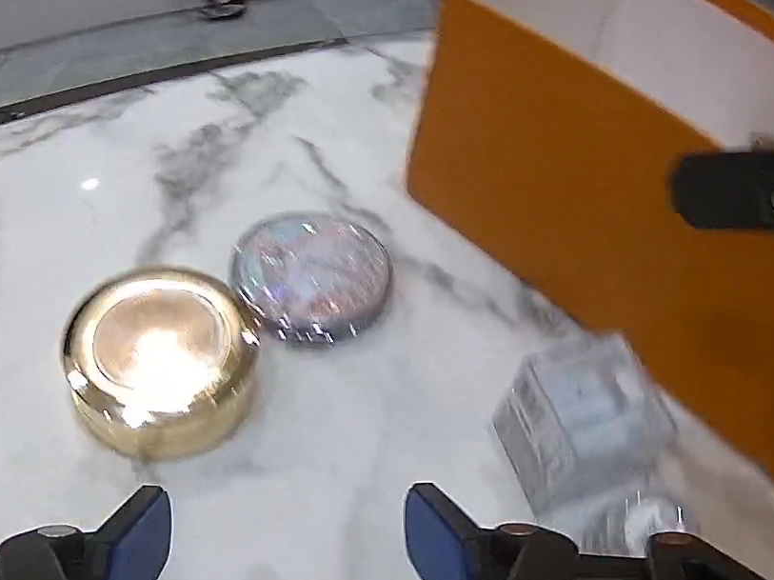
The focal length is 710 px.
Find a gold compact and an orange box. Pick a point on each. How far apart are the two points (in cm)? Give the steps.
Gold compact: at (159, 350), depth ≈ 25.7 cm
Orange box: at (582, 70), depth ≈ 24.1 cm
Difference in the image plane ≈ 19.1 cm
Depth difference = 25.7 - 24.1 = 1.6 cm
Distance = √(difference in the image plane² + depth difference²) = √(19.1² + 1.6²) = 19.2 cm
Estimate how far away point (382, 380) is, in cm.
28.8
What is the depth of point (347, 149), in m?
0.379
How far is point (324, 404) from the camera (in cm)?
28.0
